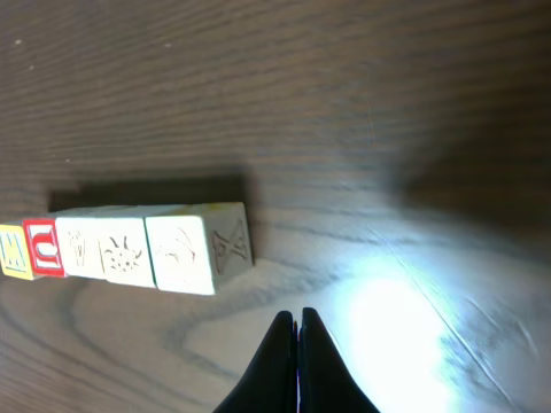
Quick one: depth of pixel <156, 138> (cm)? -> 18.0 cm
I want to know how far pixel <445, 201> is from the camera. Answer in cm. -> 12.2 cm
Next: pixel <170, 296> or pixel <510, 16>, which is closer to the camera? -> Pixel <510, 16>
Estimate how far from the lens pixel <338, 356> is. Answer in cm. -> 7.2 cm
I need to know which is nearer the camera, pixel <90, 130> or pixel <212, 142>. -> Pixel <212, 142>
Measure the straight-line distance from pixel <90, 130> to pixel <170, 296>. Answer in cm. -> 9.9 cm
Quick check: how far is pixel <445, 201> from pixel <510, 16> (cm)? -> 5.8 cm
